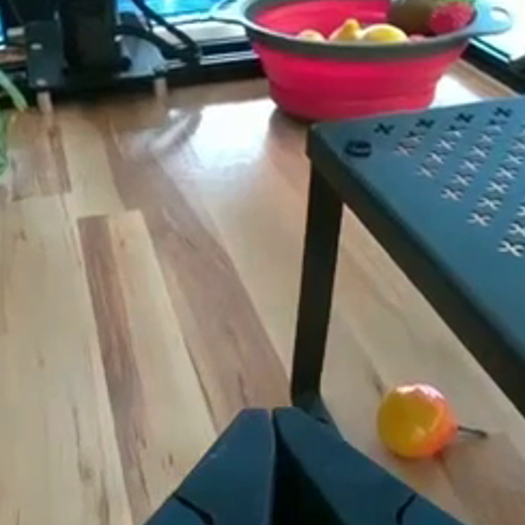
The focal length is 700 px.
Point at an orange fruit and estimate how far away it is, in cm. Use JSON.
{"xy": [418, 427], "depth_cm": 29.2}
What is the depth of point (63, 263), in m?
0.437
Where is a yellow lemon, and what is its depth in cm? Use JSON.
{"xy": [379, 33], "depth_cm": 54.1}
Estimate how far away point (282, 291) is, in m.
0.404
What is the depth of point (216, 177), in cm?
52.0
